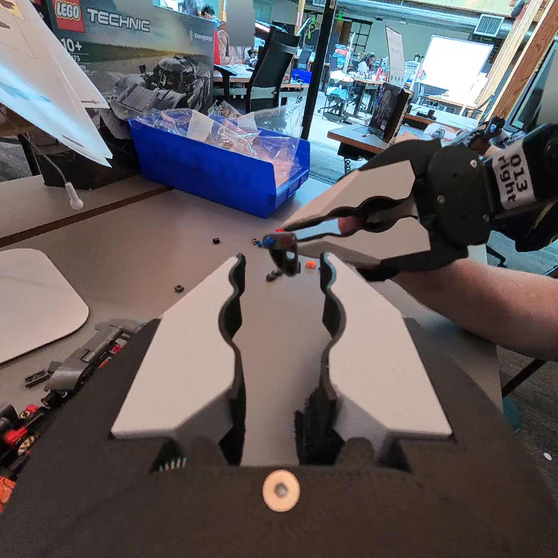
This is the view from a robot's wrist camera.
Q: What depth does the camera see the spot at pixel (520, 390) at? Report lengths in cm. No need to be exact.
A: Roughly 132 centimetres.
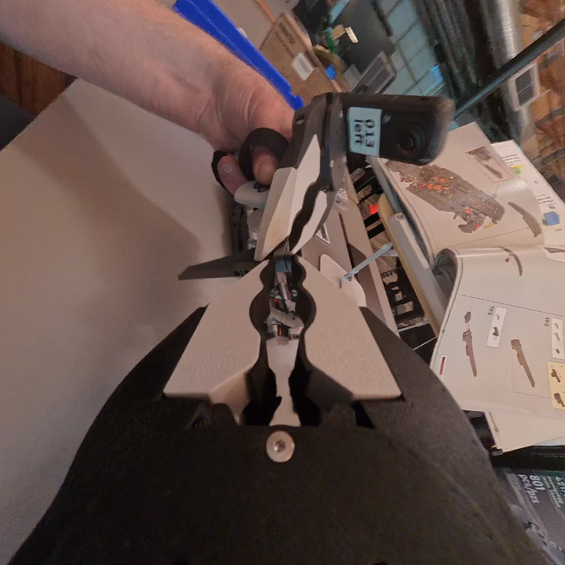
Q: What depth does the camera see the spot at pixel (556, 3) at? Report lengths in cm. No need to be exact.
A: Roughly 318 centimetres.
